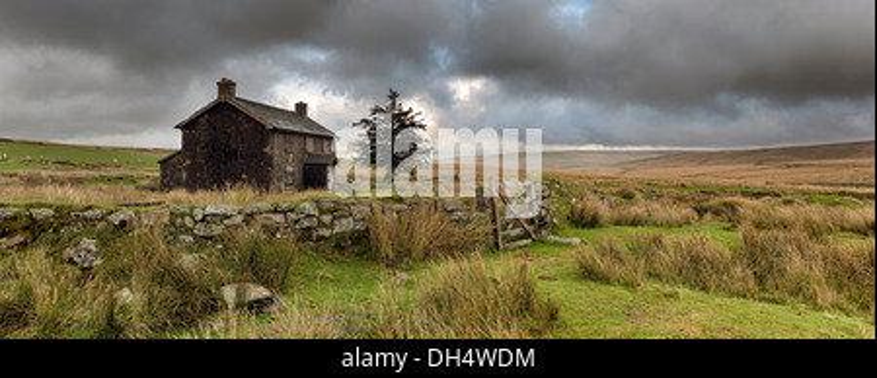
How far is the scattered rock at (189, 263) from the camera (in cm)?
531.1
